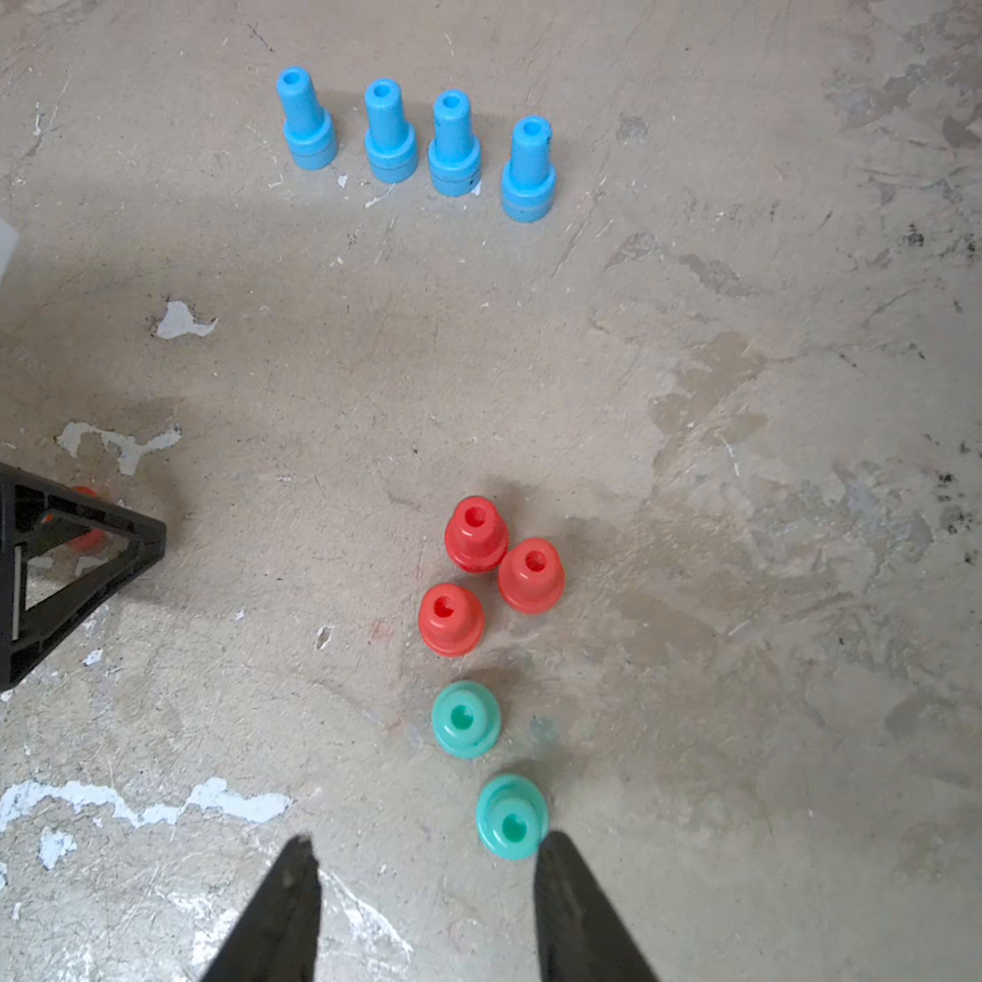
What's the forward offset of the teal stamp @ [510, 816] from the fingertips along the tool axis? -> ~7.4 cm.
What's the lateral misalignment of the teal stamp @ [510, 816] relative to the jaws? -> 2.8 cm to the right.
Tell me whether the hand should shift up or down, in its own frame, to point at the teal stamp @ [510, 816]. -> Down.
